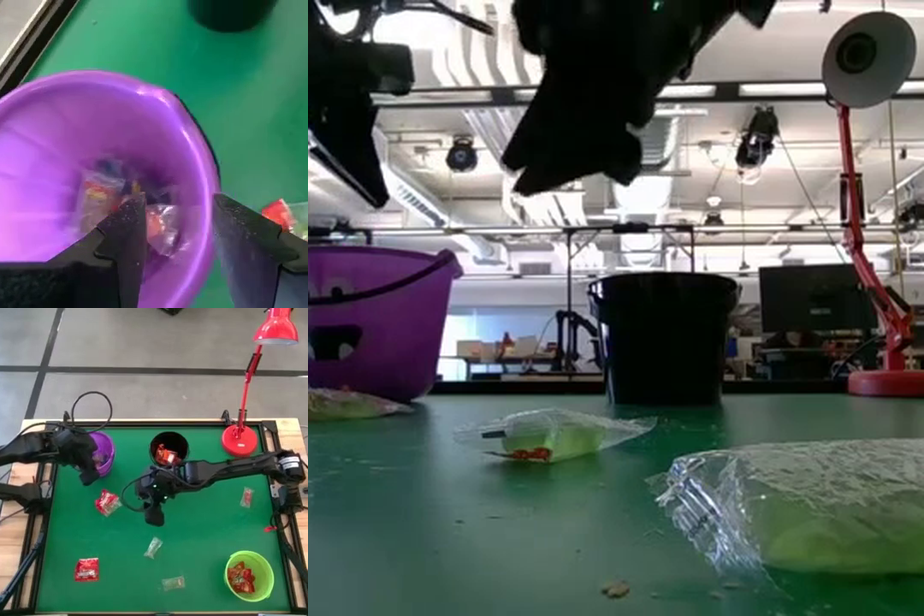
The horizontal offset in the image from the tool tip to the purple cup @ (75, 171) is 90 mm left.
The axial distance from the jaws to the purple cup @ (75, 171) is 160 mm.
